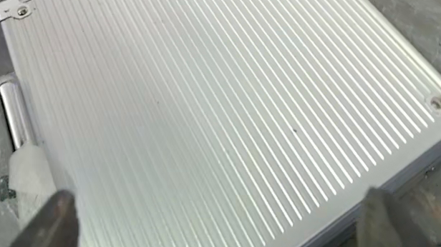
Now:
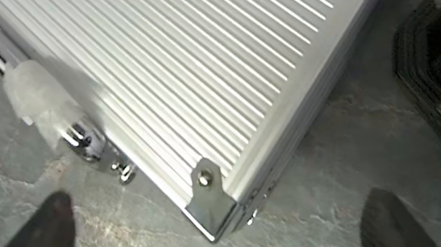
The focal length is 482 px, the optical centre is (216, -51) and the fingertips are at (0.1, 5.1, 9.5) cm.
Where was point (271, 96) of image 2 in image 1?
out of view
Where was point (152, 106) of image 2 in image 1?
[111, 238]
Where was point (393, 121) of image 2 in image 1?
out of view
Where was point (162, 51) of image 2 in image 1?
[138, 197]
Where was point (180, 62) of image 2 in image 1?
[148, 213]
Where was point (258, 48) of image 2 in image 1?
[214, 234]
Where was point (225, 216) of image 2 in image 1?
out of view
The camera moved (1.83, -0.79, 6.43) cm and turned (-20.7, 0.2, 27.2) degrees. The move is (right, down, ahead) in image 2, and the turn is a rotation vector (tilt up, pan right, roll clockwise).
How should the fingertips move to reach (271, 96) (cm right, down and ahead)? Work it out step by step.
Same point in image 1: out of view, so can't triangulate
Estimated depth ≈ 17.2 cm
Right of the camera ≈ 2.0 cm
Down from the camera ≈ 4.9 cm
Offset = (right, down, depth) - fingertips = (2.0, 4.9, 17.2) - (0.1, 5.1, 9.5) = (1.9, -0.2, 7.7) cm
Between the fingers? no
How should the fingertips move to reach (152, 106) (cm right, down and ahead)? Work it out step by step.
Same point in image 1: (111, 238)
Lens distortion: small, but non-square pixels can throw off triangulation
Estimated depth ≈ 18.3 cm
Right of the camera ≈ -2.4 cm
Down from the camera ≈ 5.6 cm
Offset = (right, down, depth) - fingertips = (-2.4, 5.6, 18.3) - (0.1, 5.1, 9.5) = (-2.5, 0.5, 8.8) cm
Between the fingers? no
